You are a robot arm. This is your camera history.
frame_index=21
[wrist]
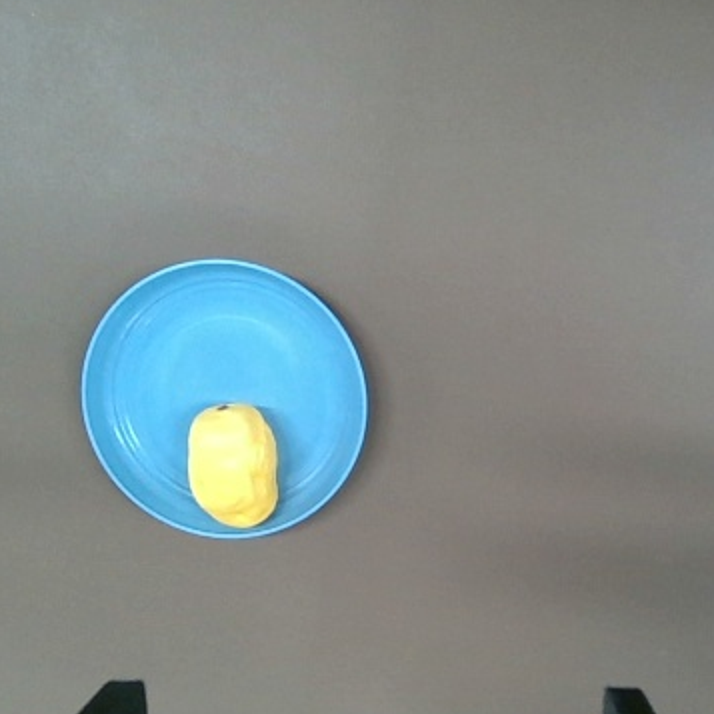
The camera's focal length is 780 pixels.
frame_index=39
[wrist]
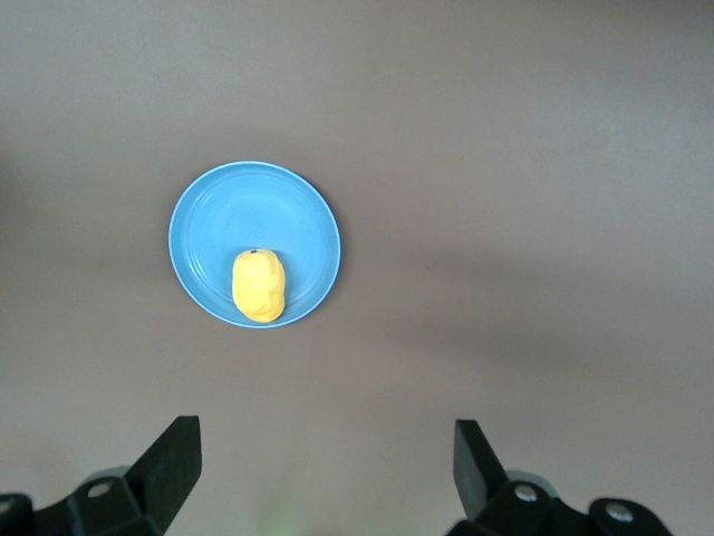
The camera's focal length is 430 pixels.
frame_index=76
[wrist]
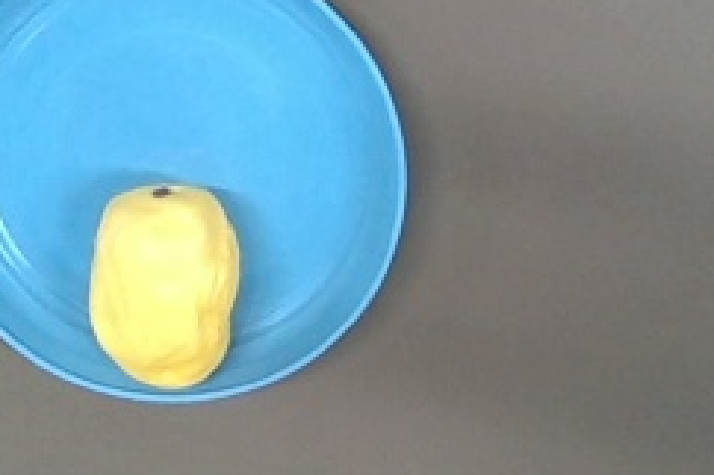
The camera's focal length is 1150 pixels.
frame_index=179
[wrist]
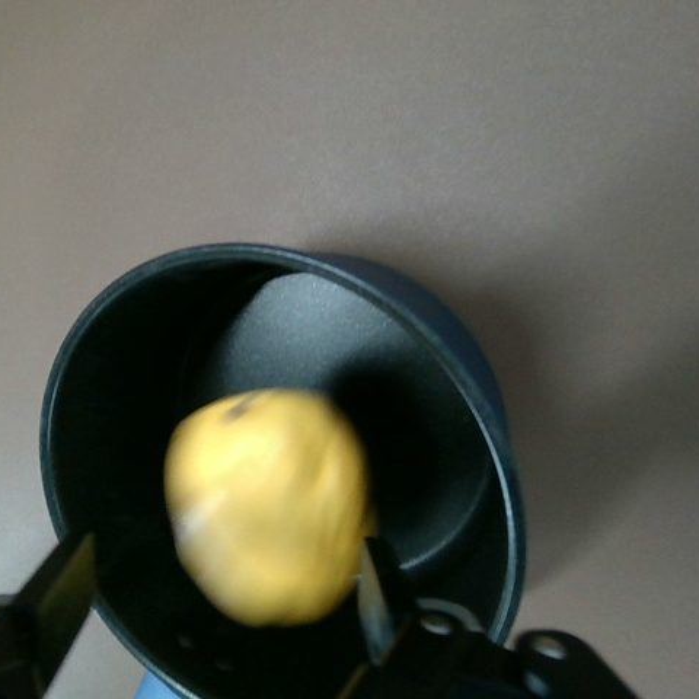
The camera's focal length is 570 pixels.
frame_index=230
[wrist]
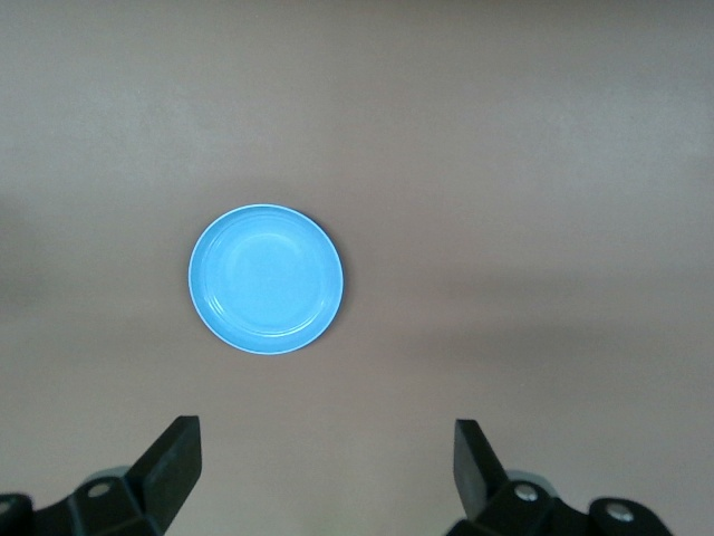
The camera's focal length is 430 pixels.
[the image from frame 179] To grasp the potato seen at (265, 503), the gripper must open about 0.069m.
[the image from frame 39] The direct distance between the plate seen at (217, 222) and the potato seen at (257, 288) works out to 0.097m.
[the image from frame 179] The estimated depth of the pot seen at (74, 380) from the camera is 0.212m.
